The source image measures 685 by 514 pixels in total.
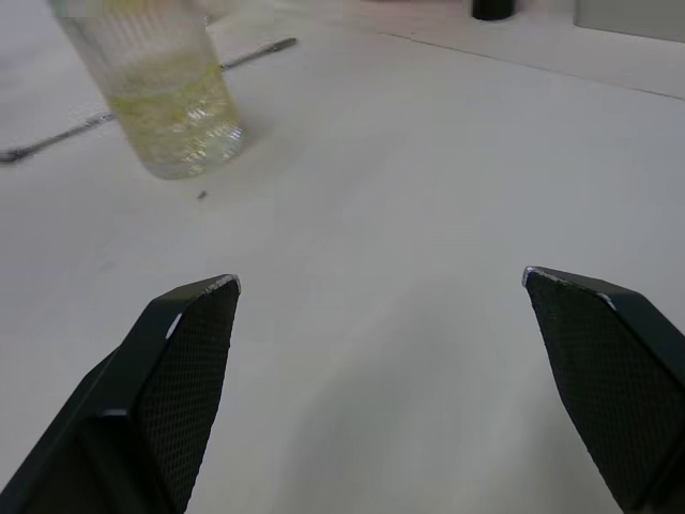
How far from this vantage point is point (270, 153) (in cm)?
26.6

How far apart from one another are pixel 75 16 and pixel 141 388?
221mm

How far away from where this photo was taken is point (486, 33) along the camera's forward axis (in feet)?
1.141

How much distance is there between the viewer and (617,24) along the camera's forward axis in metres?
0.308

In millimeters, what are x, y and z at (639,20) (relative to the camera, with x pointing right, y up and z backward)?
(215, 169, -298)

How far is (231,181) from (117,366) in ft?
0.661

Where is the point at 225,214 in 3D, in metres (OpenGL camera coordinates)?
(-0.064, 0.022, -0.230)

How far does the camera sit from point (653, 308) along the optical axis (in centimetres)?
6.9

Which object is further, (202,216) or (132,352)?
(202,216)

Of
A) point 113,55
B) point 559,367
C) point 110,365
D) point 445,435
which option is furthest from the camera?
point 113,55

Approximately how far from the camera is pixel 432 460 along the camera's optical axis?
0.118m

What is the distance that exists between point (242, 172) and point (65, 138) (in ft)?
0.514

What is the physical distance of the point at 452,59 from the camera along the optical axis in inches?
12.78

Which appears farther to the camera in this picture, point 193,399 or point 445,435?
point 445,435

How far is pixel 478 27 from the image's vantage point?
0.360 meters

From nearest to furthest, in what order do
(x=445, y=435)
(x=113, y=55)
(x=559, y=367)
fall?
(x=559, y=367), (x=445, y=435), (x=113, y=55)

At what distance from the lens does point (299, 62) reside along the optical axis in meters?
0.353

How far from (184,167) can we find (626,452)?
259 millimetres

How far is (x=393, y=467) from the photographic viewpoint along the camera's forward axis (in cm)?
12.0

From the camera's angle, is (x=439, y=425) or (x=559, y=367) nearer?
(x=559, y=367)

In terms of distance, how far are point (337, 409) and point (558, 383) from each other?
70 millimetres

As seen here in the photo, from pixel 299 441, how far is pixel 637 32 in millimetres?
365

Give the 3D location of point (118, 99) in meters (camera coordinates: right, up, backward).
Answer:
(-0.125, 0.087, -0.232)
